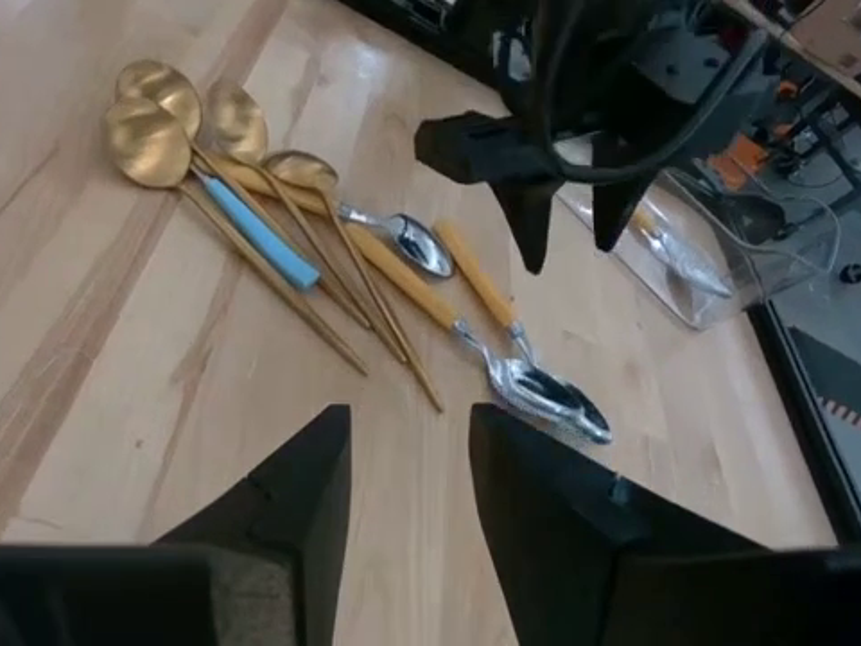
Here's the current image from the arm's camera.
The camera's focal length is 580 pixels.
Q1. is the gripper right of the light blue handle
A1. Yes

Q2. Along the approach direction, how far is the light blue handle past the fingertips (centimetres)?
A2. 23.6

